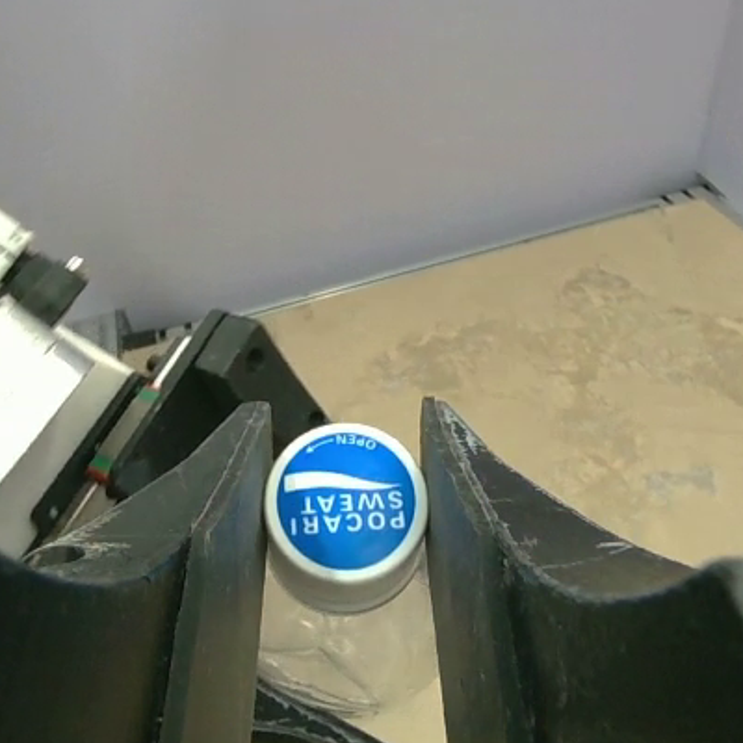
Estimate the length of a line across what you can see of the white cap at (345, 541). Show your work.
Physical size ≈ 3.2 cm
Opposite edges: (345, 424), (345, 612)
Apparent size = 612 − 424 = 188 px
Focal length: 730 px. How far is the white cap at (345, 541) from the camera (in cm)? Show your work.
Distance from the camera = focal length × physical size / apparent size = 730 × 3.2 / 188 = 12.4 cm
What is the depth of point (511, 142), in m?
0.832
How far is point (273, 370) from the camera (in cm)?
21.9
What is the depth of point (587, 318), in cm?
73.8
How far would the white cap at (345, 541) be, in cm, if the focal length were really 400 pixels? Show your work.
Distance from the camera = focal length × physical size / apparent size = 400 × 3.2 / 188 = 6.8 cm
